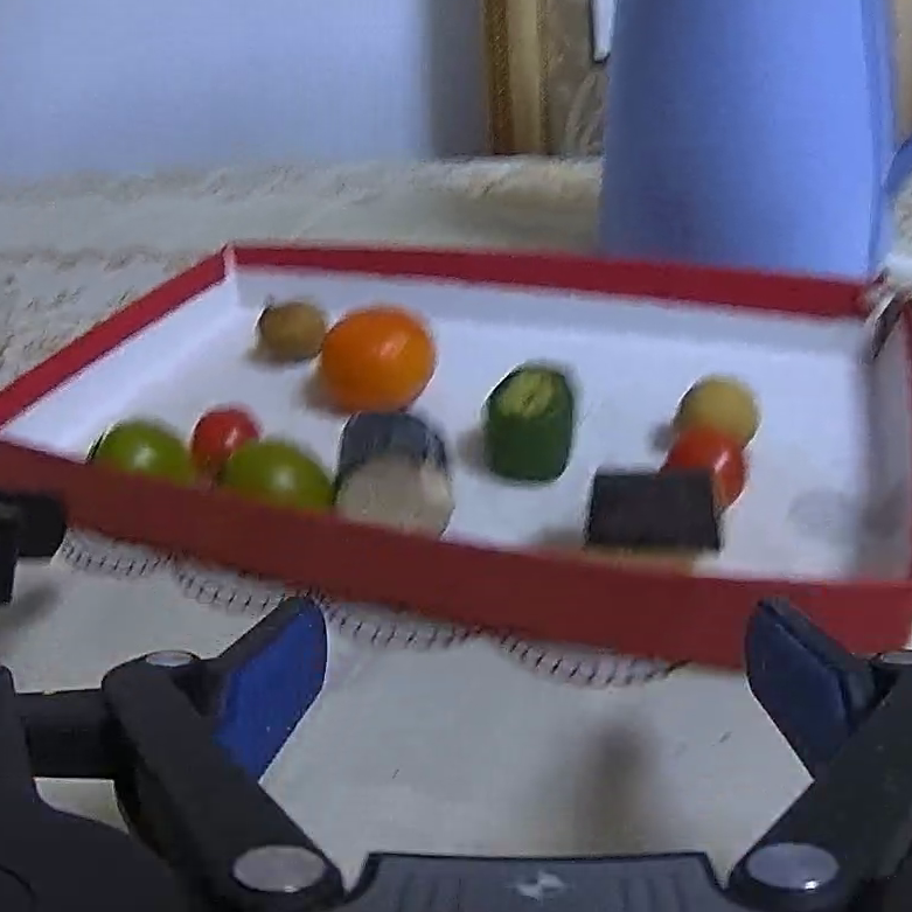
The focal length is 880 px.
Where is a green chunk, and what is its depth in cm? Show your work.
Location: (530, 412)
Endpoints: (524, 482), (533, 363)
Size in the image = sqrt((533 - 524)^2 + (482 - 363)^2) = 119 px
Real size ≈ 3.9 cm
Distance = focal length * real size / size in the image = 880 * 3.9 / 119 = 28.8 cm
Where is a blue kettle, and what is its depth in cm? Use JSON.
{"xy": [751, 96], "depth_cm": 37.0}
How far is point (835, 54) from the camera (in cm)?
36.2
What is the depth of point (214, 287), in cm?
40.9
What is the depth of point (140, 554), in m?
0.254
